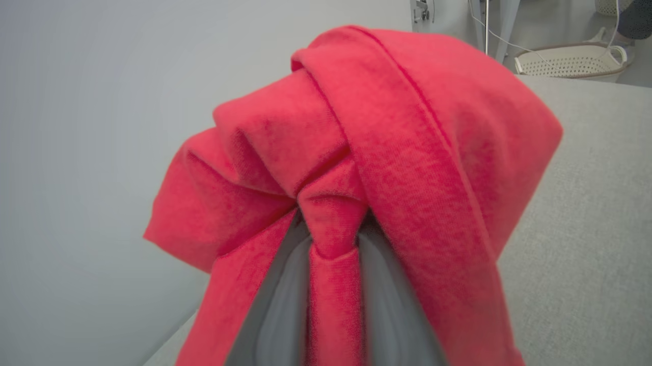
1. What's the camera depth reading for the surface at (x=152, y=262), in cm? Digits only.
45.6
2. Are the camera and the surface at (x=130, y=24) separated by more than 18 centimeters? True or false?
true
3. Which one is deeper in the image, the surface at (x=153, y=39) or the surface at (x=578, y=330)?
surface at (x=153, y=39)
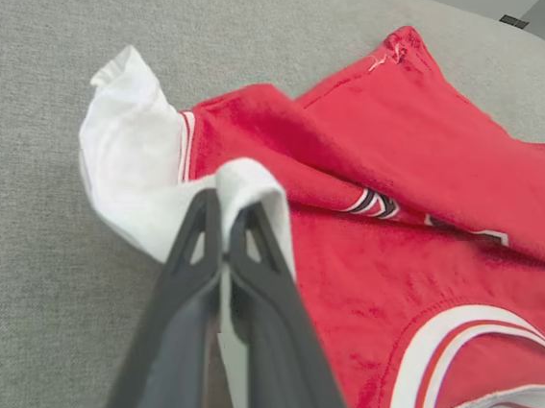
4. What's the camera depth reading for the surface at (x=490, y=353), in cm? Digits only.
24.5
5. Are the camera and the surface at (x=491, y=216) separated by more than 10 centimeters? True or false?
true
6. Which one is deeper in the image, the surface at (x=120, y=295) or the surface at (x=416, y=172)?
surface at (x=416, y=172)
